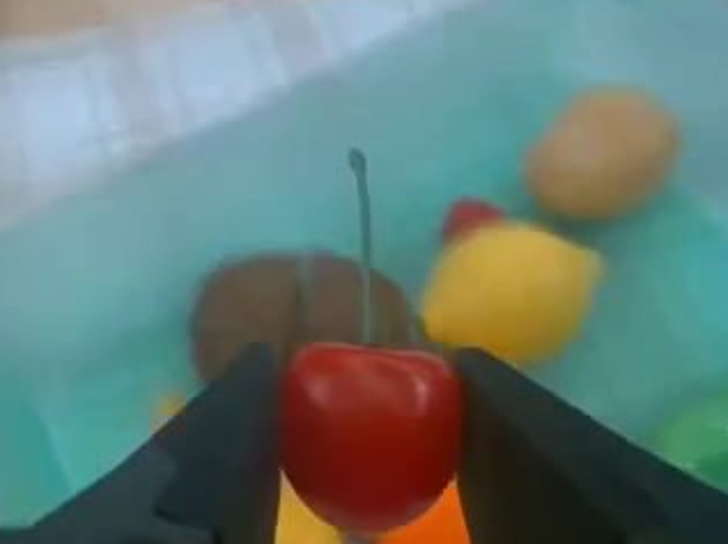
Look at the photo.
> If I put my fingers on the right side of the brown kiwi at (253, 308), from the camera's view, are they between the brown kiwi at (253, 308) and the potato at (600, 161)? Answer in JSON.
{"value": "yes"}
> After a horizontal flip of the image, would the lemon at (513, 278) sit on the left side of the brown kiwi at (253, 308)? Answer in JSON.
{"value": "yes"}
